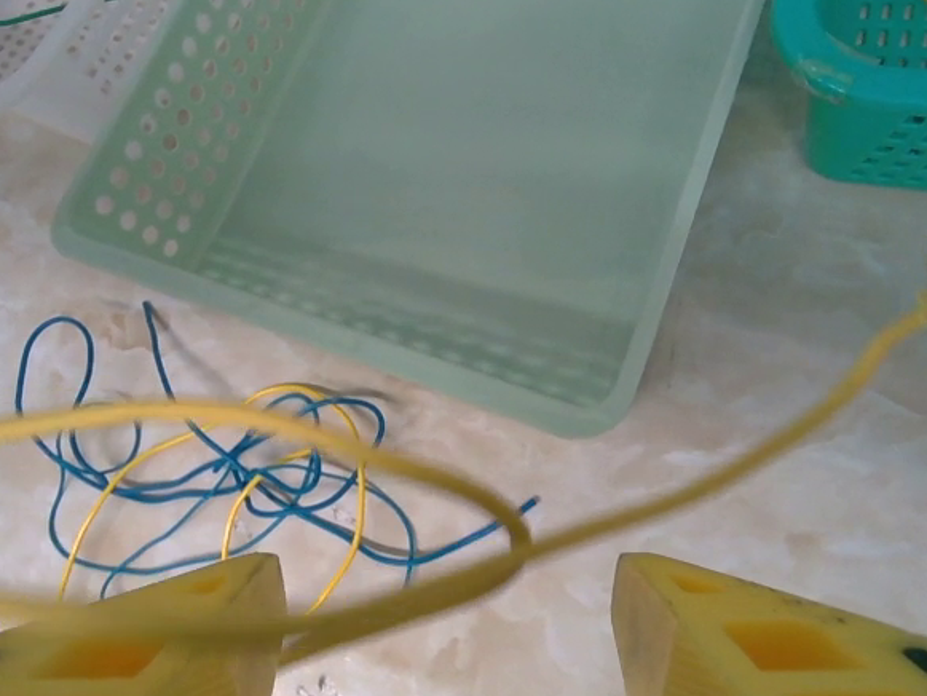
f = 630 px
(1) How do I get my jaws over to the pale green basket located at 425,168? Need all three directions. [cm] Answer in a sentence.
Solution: Seen from the gripper's frame, the fingertips reach the pale green basket located at 425,168 by moving 1.0 cm left, 1.3 cm up and 26.9 cm forward.
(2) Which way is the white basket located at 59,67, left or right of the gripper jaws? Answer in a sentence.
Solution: The white basket located at 59,67 is positioned to the gripper's left.
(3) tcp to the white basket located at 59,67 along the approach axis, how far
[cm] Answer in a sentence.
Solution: For the fingertips to be even with the white basket located at 59,67, the arm must advance 23.4 cm.
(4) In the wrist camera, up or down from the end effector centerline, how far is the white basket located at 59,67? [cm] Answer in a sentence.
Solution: Viewed through the wrist-mounted camera, the white basket located at 59,67 is displaced vertically from the gripper's boresight by 6.4 cm up.
